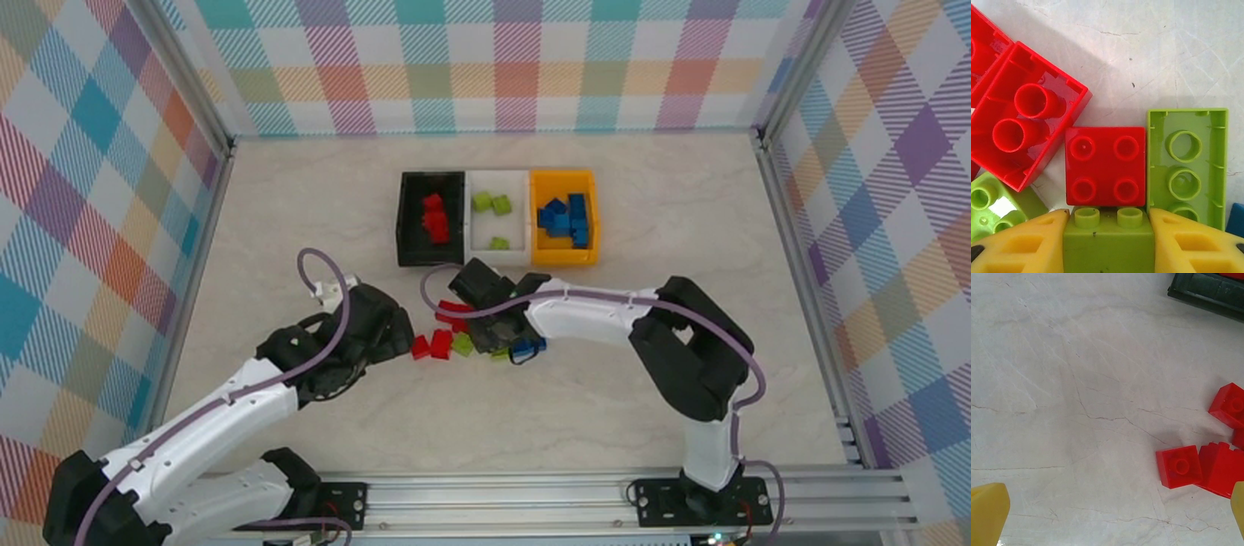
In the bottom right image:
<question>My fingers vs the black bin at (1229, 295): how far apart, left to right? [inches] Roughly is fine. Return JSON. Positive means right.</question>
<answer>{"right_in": 4}</answer>
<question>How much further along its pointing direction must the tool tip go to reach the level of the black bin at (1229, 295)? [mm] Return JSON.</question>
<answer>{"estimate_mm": 170}</answer>
